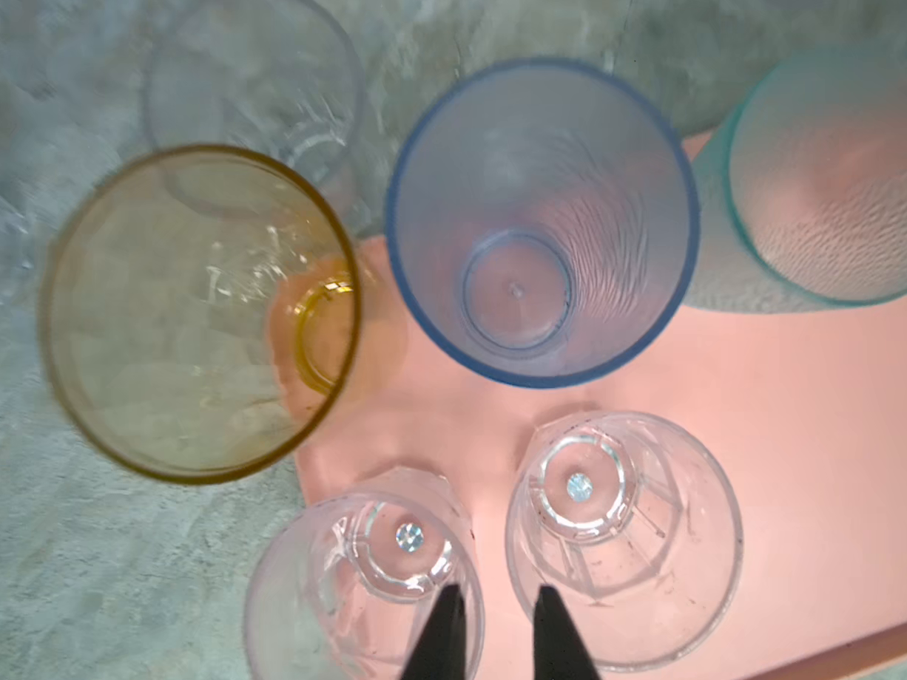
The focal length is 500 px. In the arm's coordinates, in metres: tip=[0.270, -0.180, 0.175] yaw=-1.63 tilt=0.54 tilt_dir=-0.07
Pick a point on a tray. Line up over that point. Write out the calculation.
Tray: at (874, 423)
Spot straight below the gripper: (497, 445)
Offset right in the image ≈ 0.204 m
Offset up in the image ≈ 0.009 m
Image right, in the arm's axes = (cos(yaw), sin(yaw)) = (cos(-1.63), sin(-1.63)) = (-0.059, -0.998)
Image up, in the arm's axes = (-sin(yaw), cos(yaw)) = (0.998, -0.059)
Move = offset right * image right + offset up * image up = 0.204 * (-0.059, -0.998) + 0.009 * (0.998, -0.059) = (-0.003, -0.204) m
Target = tip + move = (0.270, -0.180) + (-0.003, -0.204) = (0.267, -0.384) m
Length of the move = sqrt((-0.003)^2 + (-0.204)^2) = 0.204 m
Lined up to begin with (within 0.02 m)? 0.204 >= 0.02, so no
